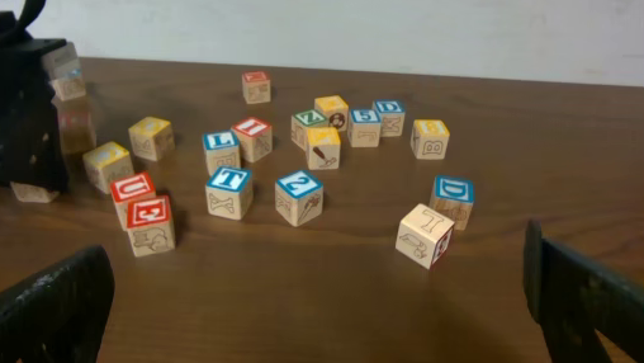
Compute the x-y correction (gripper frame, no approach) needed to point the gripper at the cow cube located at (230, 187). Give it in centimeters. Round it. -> Left: 7 cm; down: 11 cm.
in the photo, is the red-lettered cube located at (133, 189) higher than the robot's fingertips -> Yes.
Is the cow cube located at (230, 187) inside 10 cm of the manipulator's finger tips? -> No.
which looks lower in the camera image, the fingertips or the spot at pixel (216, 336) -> The spot at pixel (216, 336).
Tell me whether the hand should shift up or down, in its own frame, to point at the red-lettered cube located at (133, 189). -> Down.
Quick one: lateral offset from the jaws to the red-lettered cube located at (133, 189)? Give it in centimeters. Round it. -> Left: 14 cm.
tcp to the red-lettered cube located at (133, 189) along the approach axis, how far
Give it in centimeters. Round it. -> 20 cm.
